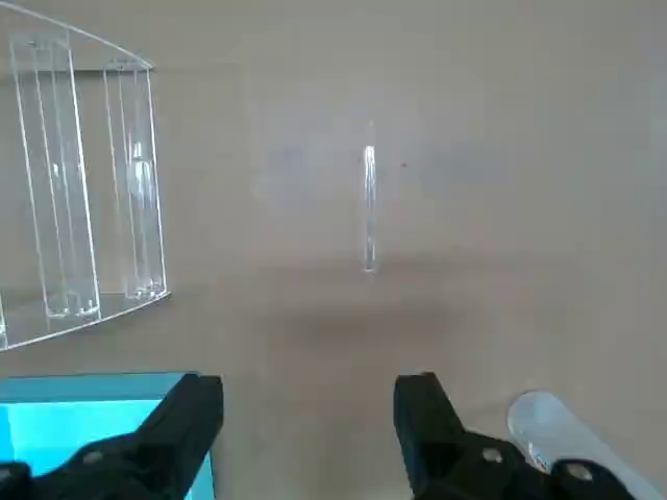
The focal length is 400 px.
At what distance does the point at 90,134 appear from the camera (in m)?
0.552

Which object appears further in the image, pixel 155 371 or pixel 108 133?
pixel 155 371

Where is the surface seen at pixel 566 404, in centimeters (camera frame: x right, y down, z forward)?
(34.6, 22.7, 60.1)

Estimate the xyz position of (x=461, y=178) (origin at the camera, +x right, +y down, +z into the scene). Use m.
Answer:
(0.172, -0.105, 0.555)

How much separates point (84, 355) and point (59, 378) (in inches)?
2.04

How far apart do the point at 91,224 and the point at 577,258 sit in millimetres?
694

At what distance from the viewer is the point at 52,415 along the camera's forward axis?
0.578 m

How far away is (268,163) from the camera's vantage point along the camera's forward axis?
555 mm

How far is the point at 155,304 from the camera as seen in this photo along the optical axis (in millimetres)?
586

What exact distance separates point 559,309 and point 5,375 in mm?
828

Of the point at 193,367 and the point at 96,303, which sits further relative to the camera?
the point at 193,367

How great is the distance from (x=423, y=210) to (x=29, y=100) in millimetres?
561

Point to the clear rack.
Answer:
[82,177]

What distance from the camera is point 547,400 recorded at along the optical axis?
1.935 feet

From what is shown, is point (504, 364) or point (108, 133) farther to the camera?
point (504, 364)

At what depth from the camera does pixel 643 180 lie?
553 mm

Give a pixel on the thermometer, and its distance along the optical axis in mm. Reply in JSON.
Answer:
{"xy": [369, 208], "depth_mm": 562}

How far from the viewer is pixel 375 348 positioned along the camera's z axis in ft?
1.937

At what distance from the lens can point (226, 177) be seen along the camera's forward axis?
558 mm
